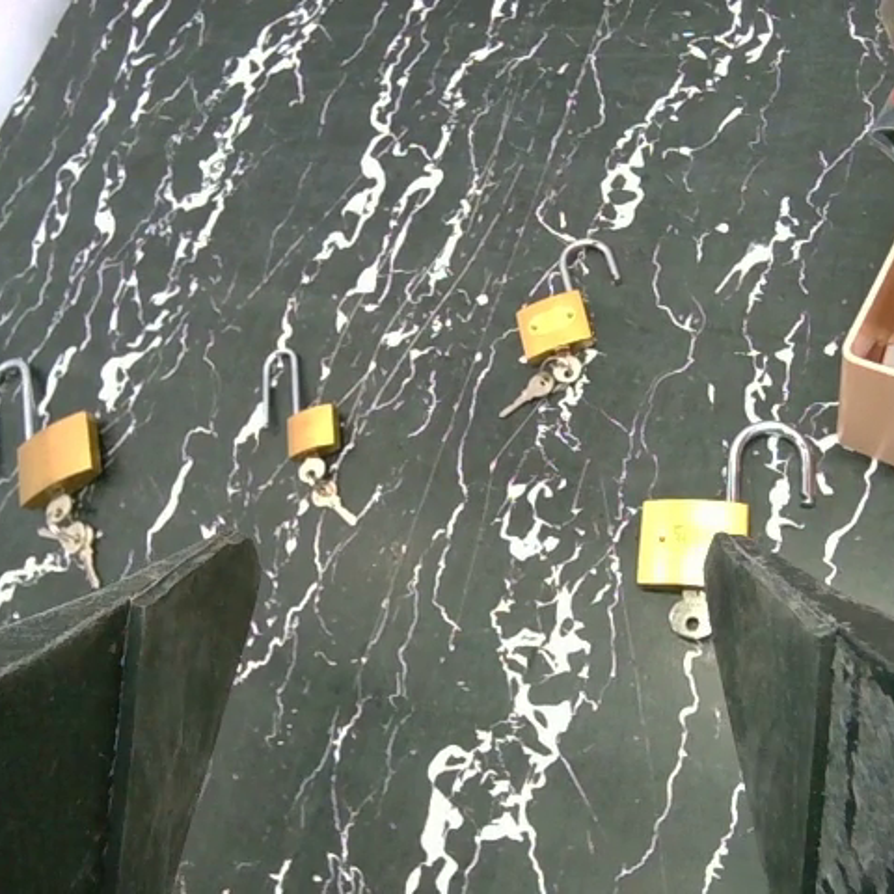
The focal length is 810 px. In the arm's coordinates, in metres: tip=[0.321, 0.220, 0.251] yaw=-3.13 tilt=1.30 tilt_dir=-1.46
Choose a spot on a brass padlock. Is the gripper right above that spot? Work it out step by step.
Brass padlock: pixel (58, 455)
Where the gripper would land: (678, 697)
Gap right in the picture: about -0.365 m
Gap up in the picture: about 0.159 m
Picture right, in the arm's axes = (cos(yaw), sin(yaw)) = (cos(-3.13), sin(-3.13)) = (-1.000, -0.012)
Picture up, in the arm's axes = (-sin(yaw), cos(yaw)) = (0.012, -1.000)
Move = gap right * picture right + gap up * picture up = -0.365 * (-1.000, -0.012) + 0.159 * (0.012, -1.000) = (0.367, -0.155) m
New position = tip + move = (0.321, 0.220) + (0.367, -0.155) = (0.688, 0.065) m
Length of the move = sqrt(0.367^2 + (-0.155)^2) = 0.398 m
Lined up (within 0.02 m)? 0.398 >= 0.02, so no
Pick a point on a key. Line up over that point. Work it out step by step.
Key: pixel (541, 386)
Where the gripper would land: (678, 697)
Gap right in the picture: about -0.056 m
Gap up in the picture: about 0.161 m
Picture right, in the arm's axes = (cos(yaw), sin(yaw)) = (cos(-3.13), sin(-3.13)) = (-1.000, -0.012)
Picture up, in the arm's axes = (-sin(yaw), cos(yaw)) = (0.012, -1.000)
Move = gap right * picture right + gap up * picture up = -0.056 * (-1.000, -0.012) + 0.161 * (0.012, -1.000) = (0.058, -0.160) m
New position = tip + move = (0.321, 0.220) + (0.058, -0.160) = (0.379, 0.060) m
Length of the move = sqrt(0.058^2 + (-0.160)^2) = 0.170 m
Lined up before moving (within 0.02 m)? 0.170 >= 0.02, so no
